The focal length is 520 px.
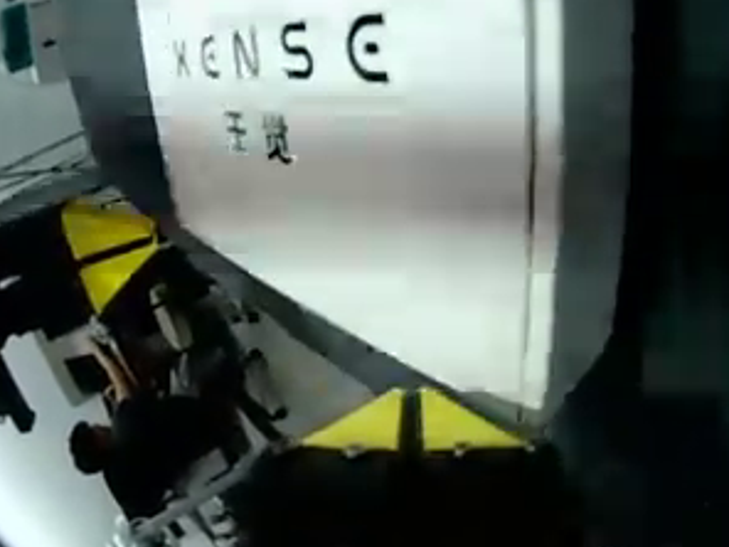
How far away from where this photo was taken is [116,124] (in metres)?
0.44

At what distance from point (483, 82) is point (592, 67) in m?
0.02

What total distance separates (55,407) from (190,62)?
144.11 inches

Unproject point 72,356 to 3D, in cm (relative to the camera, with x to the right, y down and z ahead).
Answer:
(-183.3, 57.6, 286.6)

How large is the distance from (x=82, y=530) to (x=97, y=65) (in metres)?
4.14

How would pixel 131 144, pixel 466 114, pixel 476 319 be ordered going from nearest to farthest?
1. pixel 466 114
2. pixel 476 319
3. pixel 131 144

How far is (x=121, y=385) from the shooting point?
2.26 metres

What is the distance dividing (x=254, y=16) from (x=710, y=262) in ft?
0.44

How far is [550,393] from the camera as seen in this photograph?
0.11 m

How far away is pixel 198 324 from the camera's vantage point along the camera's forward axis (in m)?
2.45

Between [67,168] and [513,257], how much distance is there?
2.02m

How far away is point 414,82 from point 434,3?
0.02 meters

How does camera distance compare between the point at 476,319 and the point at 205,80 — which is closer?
the point at 476,319

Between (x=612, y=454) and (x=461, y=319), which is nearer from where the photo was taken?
(x=461, y=319)

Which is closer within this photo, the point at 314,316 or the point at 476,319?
the point at 476,319

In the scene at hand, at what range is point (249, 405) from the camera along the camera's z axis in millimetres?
2975

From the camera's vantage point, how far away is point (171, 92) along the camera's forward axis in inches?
7.72

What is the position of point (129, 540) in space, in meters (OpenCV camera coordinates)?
(-1.514, 1.763, 2.764)

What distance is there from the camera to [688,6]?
8.1 cm

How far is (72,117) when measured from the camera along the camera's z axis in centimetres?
253.5

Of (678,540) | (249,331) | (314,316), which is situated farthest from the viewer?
(249,331)

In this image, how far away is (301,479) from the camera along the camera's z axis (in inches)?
3.07

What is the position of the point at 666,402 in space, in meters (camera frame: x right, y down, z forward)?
(0.085, 0.040, 0.128)
